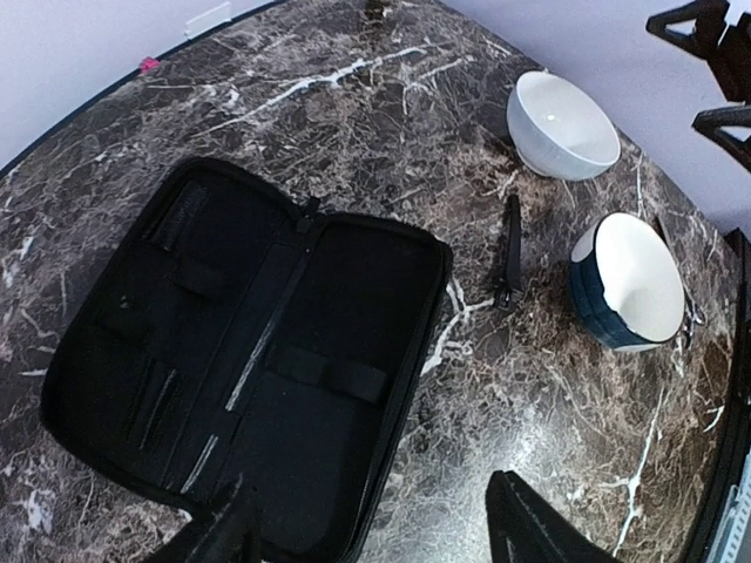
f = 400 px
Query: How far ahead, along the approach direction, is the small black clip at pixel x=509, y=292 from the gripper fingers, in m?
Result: 0.207 m
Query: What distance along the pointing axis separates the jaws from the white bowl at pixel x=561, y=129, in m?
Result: 0.341 m
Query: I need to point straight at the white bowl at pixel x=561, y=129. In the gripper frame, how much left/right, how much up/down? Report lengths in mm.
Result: right: 202 mm; up: 85 mm
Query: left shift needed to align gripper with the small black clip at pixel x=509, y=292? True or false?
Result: false
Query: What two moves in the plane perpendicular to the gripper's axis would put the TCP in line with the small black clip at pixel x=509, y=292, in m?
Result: right: 0.108 m; down: 0.041 m
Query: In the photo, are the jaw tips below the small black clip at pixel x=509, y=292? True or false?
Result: true
